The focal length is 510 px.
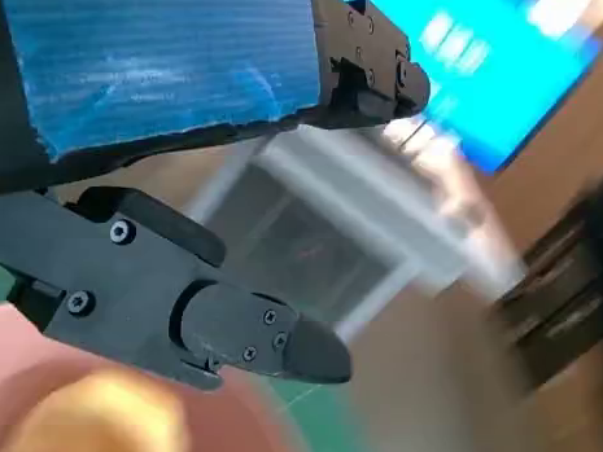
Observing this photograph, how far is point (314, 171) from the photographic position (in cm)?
114.3

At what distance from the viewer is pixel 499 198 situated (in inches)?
144.53

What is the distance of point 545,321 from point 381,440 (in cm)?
167.3

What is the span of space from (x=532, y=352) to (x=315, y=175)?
2346 mm

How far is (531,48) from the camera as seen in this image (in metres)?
1.107

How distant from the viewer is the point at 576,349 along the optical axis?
2.646 metres

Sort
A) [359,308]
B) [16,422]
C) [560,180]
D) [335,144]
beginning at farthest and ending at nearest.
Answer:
1. [560,180]
2. [359,308]
3. [335,144]
4. [16,422]

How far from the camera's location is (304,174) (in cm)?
115.4

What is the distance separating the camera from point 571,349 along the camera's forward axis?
267.2 cm

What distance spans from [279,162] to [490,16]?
579 mm

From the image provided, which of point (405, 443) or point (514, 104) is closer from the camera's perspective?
point (514, 104)

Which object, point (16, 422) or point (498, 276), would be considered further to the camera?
point (498, 276)

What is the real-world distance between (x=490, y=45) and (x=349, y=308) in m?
0.862

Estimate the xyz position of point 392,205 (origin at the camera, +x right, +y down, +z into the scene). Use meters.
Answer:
(0.205, -0.047, 1.135)

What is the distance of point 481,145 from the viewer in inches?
47.81

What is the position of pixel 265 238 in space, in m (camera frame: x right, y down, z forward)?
(-0.103, 0.036, 1.477)

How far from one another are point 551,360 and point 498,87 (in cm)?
212.1

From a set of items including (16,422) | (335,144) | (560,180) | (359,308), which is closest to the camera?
(16,422)

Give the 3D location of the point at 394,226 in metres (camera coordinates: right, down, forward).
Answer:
(0.215, -0.001, 1.162)

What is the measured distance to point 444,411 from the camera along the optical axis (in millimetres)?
2136

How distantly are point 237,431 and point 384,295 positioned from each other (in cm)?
129.4

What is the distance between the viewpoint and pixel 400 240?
1177 mm

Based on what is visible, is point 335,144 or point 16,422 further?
point 335,144
